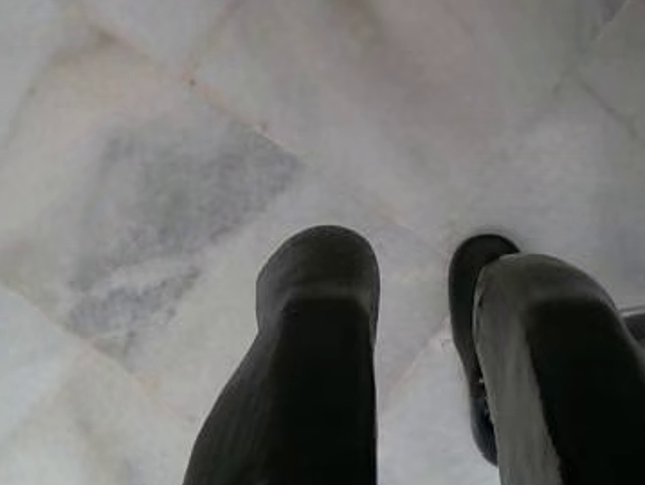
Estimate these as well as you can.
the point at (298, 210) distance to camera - 65.7 cm
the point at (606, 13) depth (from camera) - 60.5 cm
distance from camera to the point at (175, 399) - 68.8 cm
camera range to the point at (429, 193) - 63.8 cm
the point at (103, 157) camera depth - 68.1 cm
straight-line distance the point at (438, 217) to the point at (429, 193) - 2.2 cm
